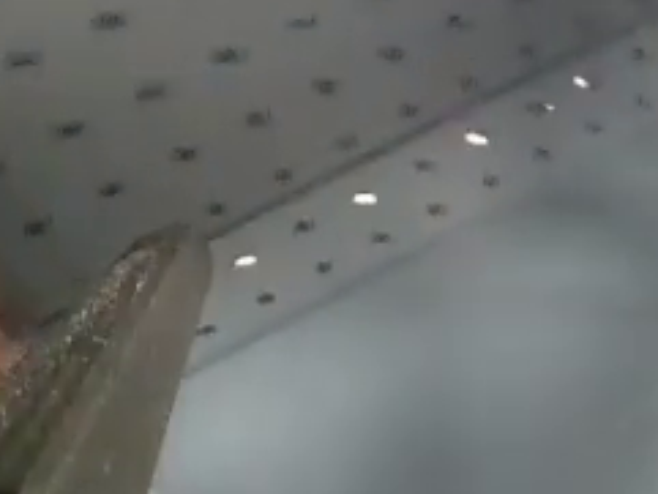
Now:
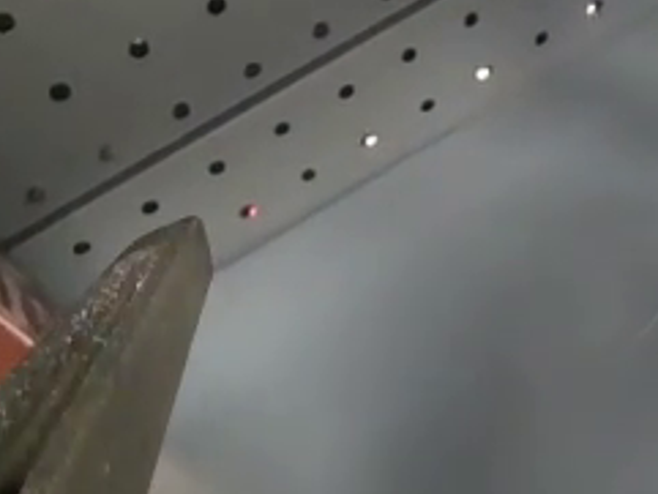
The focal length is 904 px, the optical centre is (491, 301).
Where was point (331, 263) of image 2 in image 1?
[340, 351]
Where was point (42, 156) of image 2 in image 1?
[88, 245]
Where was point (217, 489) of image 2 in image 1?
out of view
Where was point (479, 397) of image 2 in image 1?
[473, 484]
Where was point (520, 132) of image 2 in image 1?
[519, 238]
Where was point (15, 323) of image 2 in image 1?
hidden
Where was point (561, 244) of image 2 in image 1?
[553, 345]
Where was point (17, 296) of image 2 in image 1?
hidden
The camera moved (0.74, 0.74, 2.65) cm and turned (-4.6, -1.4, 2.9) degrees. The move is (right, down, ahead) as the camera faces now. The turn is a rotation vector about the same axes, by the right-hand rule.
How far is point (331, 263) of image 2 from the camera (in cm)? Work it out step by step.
In image 1: (340, 351)
Lens distortion: small
With the camera's turn undone = (340, 351) rotated by (4.6, 1.4, -2.9) degrees = (364, 285)
Parallax in x = 364 - 331 = 33 px
Pixels from centre = 364 - 491 = -127 px
Depth = (focal length * move right - pixels from centre * move ahead) / parallax = (904 * 0.74 - (-127) * 2.65) / 33 = (668.96 - (-336.55)) / 33 = 1005.51 / 33 = 30.5 cm
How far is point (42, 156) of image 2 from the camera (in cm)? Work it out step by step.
In image 1: (88, 245)
Lens distortion: small
With the camera's turn undone = (88, 245) rotated by (4.6, 1.4, -2.9) degrees = (107, 193)
Parallax in x = 107 - 42 = 65 px
Pixels from centre = 107 - 491 = -384 px
Depth = (focal length * move right - pixels from centre * move ahead) / parallax = (904 * 0.74 - (-384) * 2.65) / 65 = (668.96 - (-1017.6)) / 65 = 1686.56 / 65 = 25.9 cm
